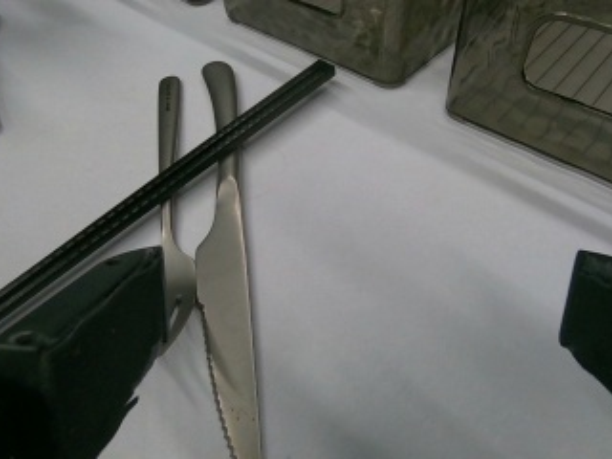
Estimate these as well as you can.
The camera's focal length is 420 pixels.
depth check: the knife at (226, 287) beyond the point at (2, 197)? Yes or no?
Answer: no
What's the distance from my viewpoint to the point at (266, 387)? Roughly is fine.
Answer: 14 cm
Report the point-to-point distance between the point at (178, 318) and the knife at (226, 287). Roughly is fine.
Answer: 2 cm
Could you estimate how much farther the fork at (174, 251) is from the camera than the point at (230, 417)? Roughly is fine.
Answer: 4 cm
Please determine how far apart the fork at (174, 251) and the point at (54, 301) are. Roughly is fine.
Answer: 11 cm
